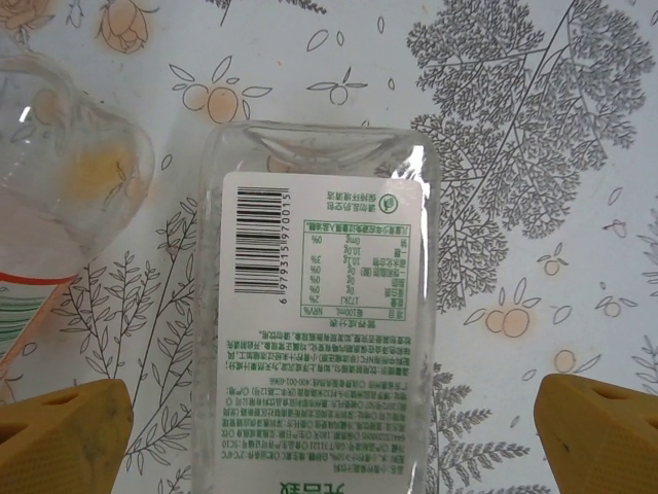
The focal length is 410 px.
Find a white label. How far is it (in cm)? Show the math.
Location: (321, 251)
Edge pixels: (219, 332), (412, 339)
Span in the image = √((412 - 219)² + (339 - 332)²) = 193 px
Real span ≈ 5.1 cm
Distance = focal length × real span / span in the image = 410 × 5.1 / 193 = 10.8 cm
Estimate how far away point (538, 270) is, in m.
0.149
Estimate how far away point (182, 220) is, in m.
0.145
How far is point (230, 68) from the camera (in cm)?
14.4
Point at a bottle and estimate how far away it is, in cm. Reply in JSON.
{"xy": [76, 162], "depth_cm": 14.3}
